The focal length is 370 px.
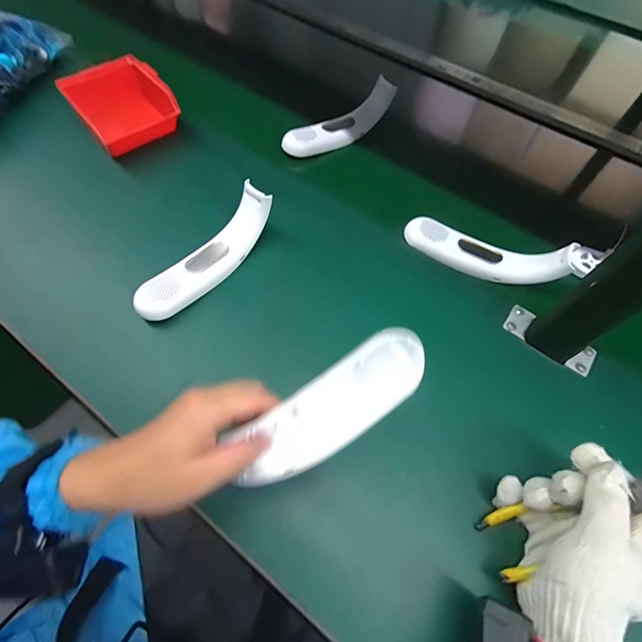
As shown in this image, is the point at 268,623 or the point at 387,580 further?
the point at 268,623

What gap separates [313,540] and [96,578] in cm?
26.5

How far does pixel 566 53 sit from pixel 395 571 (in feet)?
4.849

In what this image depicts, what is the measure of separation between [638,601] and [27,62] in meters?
1.023

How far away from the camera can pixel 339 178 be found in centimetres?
59.3

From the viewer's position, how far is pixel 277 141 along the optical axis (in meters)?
0.582

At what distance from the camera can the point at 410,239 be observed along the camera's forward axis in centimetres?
48.9

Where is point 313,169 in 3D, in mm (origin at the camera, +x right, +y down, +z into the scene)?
(-11, -245, 591)

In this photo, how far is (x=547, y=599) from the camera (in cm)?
25.9

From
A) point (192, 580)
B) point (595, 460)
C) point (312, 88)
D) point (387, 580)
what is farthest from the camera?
point (312, 88)

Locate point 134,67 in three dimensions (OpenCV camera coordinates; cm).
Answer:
(-27.8, -37.8, 54.6)

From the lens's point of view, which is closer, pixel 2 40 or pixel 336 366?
pixel 336 366

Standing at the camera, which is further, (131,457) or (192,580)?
(192,580)

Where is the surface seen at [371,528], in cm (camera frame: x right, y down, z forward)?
(5.5, 22.4, 39.5)

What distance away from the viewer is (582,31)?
104.5 centimetres

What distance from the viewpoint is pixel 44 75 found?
638 mm

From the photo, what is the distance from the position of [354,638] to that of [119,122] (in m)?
0.681

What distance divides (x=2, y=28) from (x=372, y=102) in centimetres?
62.5

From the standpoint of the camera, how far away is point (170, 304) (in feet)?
1.337

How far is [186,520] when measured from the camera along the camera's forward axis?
49.6 cm

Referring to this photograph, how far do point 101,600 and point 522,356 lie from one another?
0.556 meters

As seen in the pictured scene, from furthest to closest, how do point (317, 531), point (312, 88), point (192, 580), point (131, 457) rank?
point (312, 88), point (192, 580), point (317, 531), point (131, 457)

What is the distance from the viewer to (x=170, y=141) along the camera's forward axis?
61.5 cm
